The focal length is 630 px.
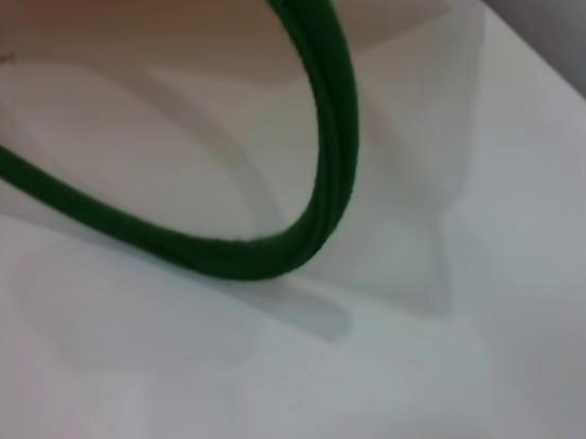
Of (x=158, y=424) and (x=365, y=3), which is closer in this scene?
(x=158, y=424)

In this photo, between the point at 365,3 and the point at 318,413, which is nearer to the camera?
the point at 318,413

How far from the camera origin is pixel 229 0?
13.51 inches

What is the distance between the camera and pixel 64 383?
0.21m

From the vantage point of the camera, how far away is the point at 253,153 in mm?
282

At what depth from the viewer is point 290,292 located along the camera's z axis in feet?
0.79

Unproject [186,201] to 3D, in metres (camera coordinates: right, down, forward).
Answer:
(-0.044, -0.008, 0.263)

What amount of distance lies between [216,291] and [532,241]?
0.438ft

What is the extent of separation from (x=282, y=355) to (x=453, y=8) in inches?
9.16

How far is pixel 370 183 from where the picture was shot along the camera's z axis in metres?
0.28

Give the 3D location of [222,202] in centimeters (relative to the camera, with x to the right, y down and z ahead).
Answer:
(-2.9, -0.7, 26.4)

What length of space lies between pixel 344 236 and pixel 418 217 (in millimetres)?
34

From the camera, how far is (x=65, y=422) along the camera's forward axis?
0.21 metres

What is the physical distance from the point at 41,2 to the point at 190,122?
0.11m

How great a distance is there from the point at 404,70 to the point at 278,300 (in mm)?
149

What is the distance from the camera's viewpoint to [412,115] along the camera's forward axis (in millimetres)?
306

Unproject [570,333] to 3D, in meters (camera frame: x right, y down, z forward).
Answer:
(0.106, 0.043, 0.243)

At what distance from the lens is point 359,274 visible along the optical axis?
25.0 centimetres

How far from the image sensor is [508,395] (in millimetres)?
226

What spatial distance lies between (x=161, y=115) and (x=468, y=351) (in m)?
0.17
